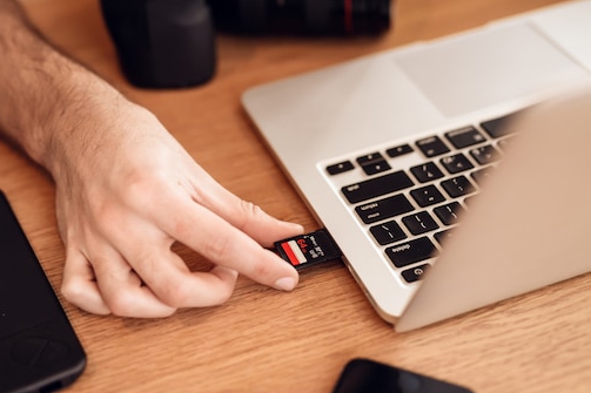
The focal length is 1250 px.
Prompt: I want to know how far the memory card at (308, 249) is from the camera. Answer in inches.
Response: about 26.2 inches

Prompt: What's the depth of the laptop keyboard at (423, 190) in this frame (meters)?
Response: about 0.679 meters

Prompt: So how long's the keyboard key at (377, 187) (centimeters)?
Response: about 3.7 centimeters

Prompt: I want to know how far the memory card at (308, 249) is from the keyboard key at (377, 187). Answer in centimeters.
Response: about 5.6 centimeters

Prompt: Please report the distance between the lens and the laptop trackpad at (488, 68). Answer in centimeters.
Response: about 77.2 centimeters

